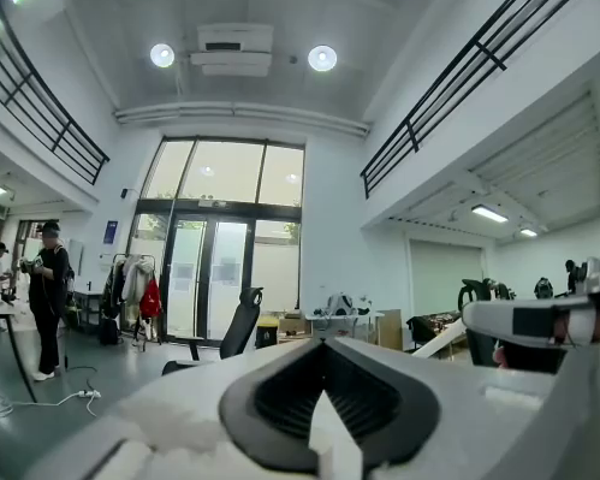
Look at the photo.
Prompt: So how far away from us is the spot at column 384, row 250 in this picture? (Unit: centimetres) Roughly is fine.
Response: 317 cm.

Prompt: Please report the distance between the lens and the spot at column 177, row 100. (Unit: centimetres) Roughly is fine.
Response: 309 cm.

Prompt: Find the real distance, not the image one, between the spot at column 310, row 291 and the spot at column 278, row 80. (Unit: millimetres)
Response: 4201 mm.

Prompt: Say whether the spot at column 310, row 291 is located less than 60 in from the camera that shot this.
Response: No.

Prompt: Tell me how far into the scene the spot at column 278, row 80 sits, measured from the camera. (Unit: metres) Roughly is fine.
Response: 3.07 m.

